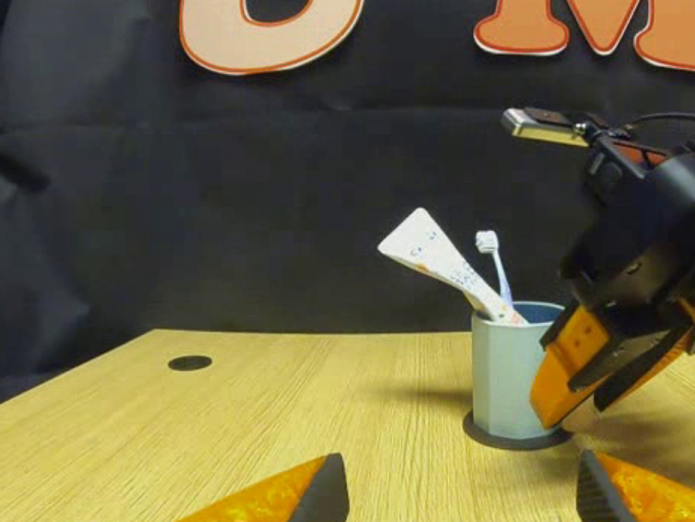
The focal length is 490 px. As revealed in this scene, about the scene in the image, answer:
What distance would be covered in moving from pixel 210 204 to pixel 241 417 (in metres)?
0.314

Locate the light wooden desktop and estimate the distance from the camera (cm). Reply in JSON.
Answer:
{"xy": [131, 424], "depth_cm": 40.6}

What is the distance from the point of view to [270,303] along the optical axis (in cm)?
64.5

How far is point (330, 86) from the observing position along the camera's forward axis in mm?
539

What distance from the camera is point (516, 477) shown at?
296 millimetres

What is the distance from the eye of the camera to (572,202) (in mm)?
543

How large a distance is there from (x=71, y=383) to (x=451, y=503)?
45.2 cm

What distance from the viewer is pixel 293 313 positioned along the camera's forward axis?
25.39 inches

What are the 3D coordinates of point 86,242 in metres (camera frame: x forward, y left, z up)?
(0.627, 0.383, 0.028)

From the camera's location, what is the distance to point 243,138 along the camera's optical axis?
0.575 metres

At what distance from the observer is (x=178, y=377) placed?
52.1 centimetres

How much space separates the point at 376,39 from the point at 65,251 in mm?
536

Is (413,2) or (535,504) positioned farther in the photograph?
(413,2)

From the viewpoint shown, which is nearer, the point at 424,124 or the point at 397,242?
the point at 397,242

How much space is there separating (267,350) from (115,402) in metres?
0.213

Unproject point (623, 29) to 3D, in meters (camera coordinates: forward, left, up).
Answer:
(0.454, -0.320, 0.328)

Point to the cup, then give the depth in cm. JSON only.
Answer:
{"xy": [505, 371], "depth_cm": 32.0}

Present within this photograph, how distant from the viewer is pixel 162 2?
53.9cm

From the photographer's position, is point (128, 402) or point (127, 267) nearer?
point (128, 402)
